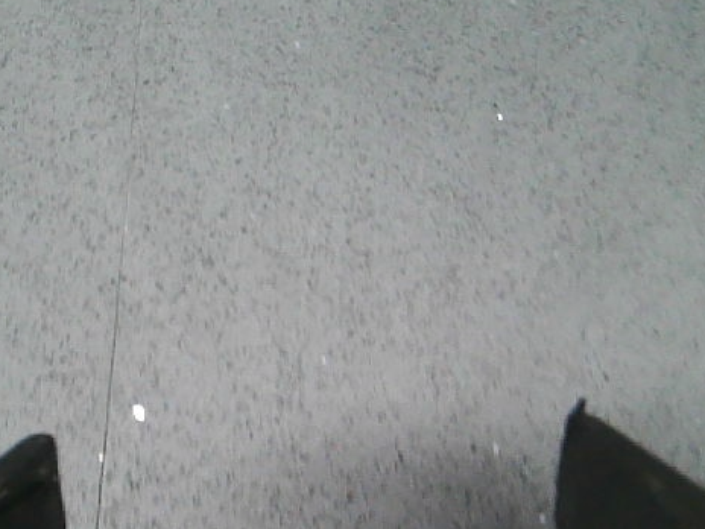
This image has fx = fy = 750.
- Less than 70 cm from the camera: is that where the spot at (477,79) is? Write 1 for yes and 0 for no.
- 1
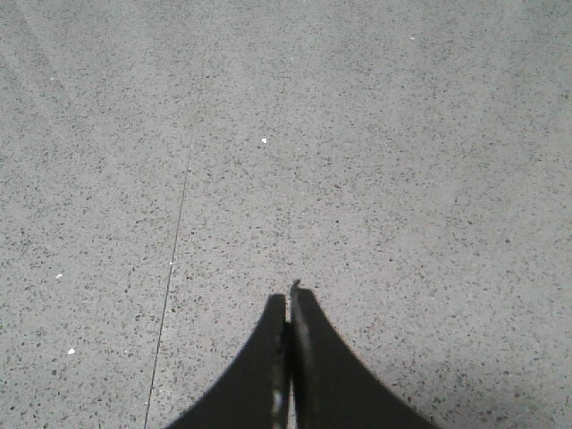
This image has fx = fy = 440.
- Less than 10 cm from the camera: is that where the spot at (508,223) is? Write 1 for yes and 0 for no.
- 0
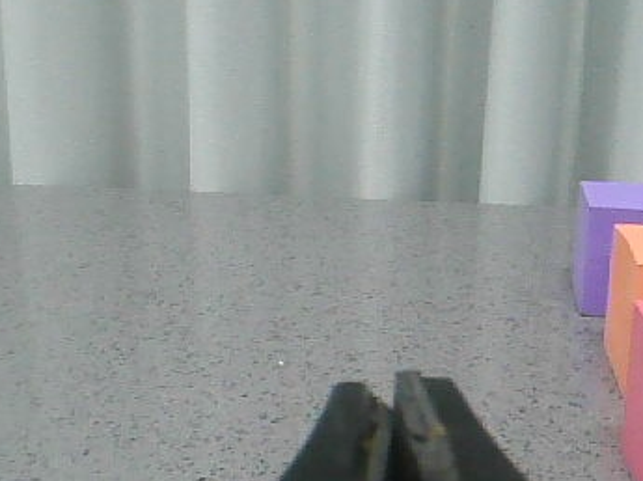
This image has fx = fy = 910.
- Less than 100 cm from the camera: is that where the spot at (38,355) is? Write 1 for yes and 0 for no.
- 1
